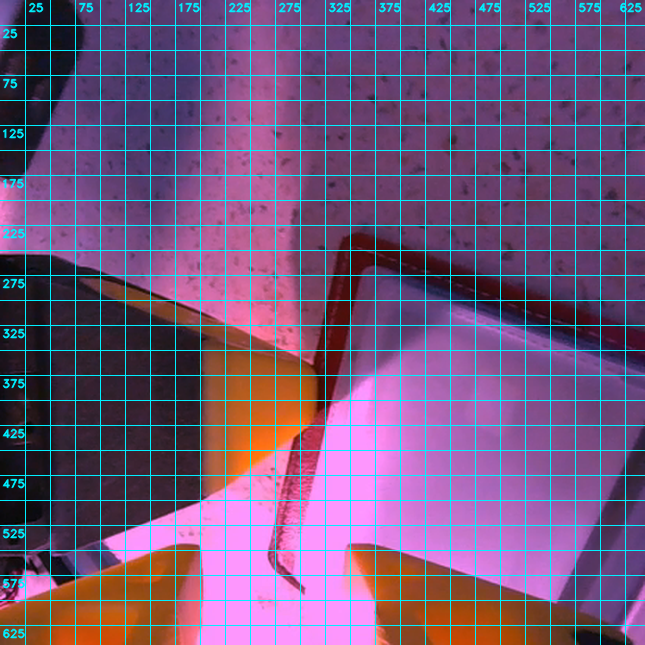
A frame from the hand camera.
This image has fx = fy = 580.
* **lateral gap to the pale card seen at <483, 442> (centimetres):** right by 4.1
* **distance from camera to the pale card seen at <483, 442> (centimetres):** 11.1
